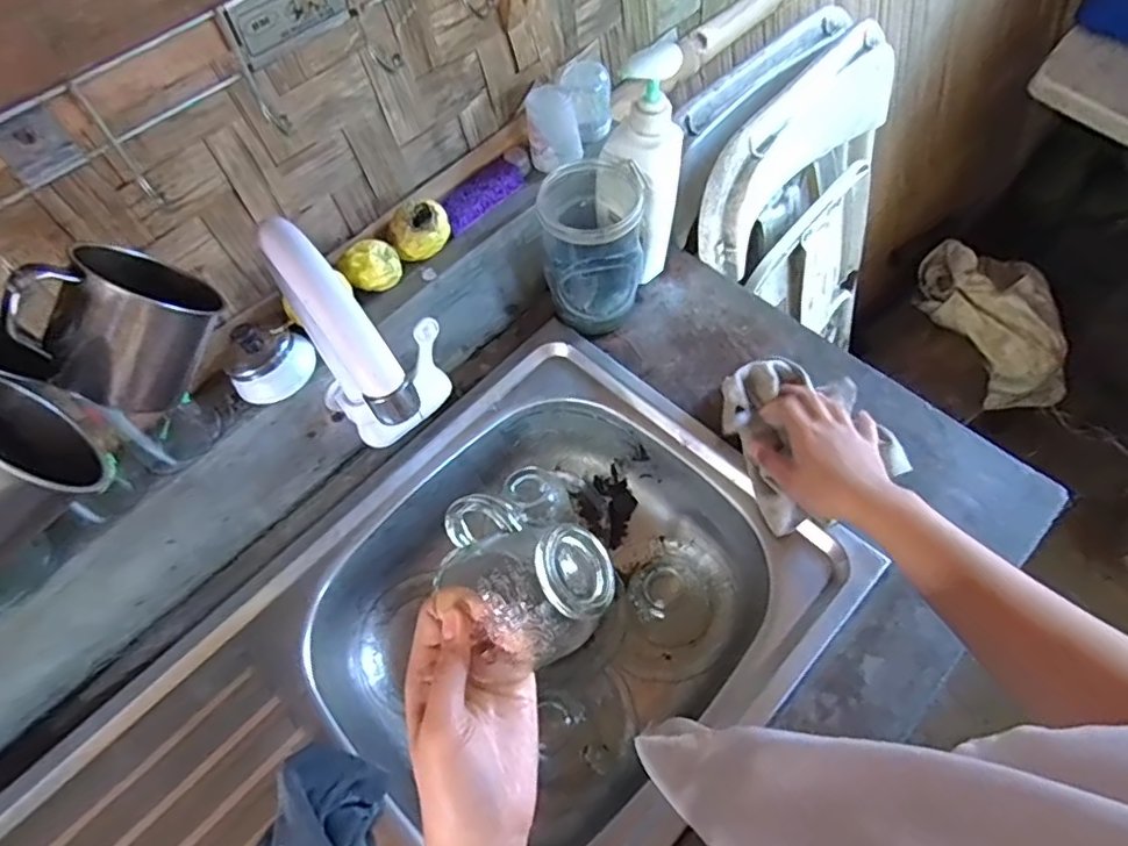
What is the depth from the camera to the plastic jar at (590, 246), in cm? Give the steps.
Edges: (593, 158), (587, 336)
Real size across the view ≈ 18.1 cm
Apparent size = √((593 - 587)² + (336 - 158)²) = 178 px
Focal length ≈ 650 px
Depth = focal length × real size / apparent size = 650 × 18.1 / 178 = 66.1 cm
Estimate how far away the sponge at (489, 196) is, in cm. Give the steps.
Edges: (448, 218), (527, 159)
Real size across the view ≈ 9.6 cm
Apparent size = √((527 - 448)² + (218 - 159)²) = 99 px
Depth = focal length × real size / apparent size = 650 × 9.6 / 99 = 63.0 cm
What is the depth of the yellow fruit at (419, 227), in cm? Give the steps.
Edges: (387, 231), (452, 231)
Real size across the view ≈ 6.0 cm
Apparent size = 452 - 387 = 65 px
Depth = focal length × real size / apparent size = 650 × 6.0 / 65 = 60.0 cm
